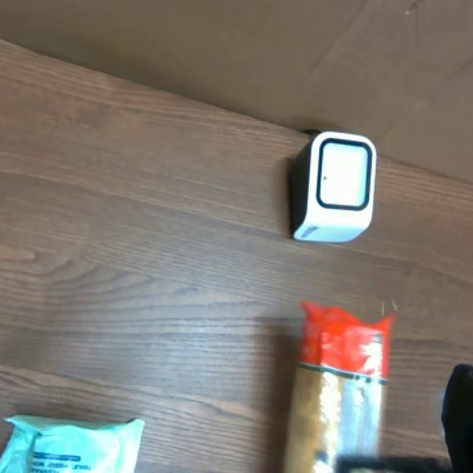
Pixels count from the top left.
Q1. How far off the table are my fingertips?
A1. 39.7 cm

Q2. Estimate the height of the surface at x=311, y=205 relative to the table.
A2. 6.3 cm

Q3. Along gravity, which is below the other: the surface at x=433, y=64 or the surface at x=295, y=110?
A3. the surface at x=295, y=110

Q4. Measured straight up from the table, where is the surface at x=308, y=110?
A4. 4.4 cm

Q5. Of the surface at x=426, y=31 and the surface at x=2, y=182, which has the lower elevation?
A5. the surface at x=2, y=182

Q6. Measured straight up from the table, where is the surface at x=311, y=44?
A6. 14.5 cm

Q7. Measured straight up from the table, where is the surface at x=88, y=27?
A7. 5.8 cm

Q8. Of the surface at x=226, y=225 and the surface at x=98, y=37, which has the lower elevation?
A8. the surface at x=226, y=225

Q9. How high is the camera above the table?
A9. 49.4 cm

